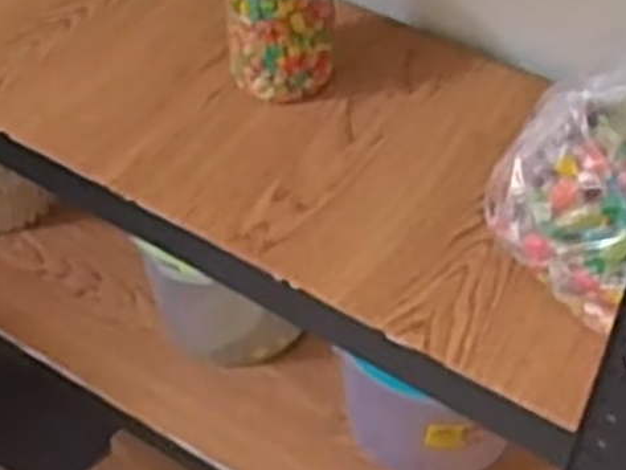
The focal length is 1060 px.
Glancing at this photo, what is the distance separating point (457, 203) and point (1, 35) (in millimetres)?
444

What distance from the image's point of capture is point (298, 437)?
109.4cm

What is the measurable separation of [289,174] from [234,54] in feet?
0.374

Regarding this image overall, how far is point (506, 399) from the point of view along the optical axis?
2.353ft

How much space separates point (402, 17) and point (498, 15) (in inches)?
3.52

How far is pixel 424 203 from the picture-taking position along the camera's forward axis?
0.827 m

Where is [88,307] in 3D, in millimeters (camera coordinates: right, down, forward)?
(-257, 82, 1220)

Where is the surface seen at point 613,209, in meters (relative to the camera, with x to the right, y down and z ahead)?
(0.192, -0.017, 0.677)

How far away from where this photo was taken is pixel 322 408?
3.639ft

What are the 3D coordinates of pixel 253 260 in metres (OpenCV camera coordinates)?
(-0.043, 0.018, 0.781)

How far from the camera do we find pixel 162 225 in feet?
2.706

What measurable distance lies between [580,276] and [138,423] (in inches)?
23.25

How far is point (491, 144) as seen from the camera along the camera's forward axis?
861 millimetres

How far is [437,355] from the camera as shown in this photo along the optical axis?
730mm

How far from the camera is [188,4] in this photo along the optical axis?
3.182ft

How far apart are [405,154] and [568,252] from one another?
207 mm

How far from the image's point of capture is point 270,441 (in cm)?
109.8

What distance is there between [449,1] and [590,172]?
1.015 feet
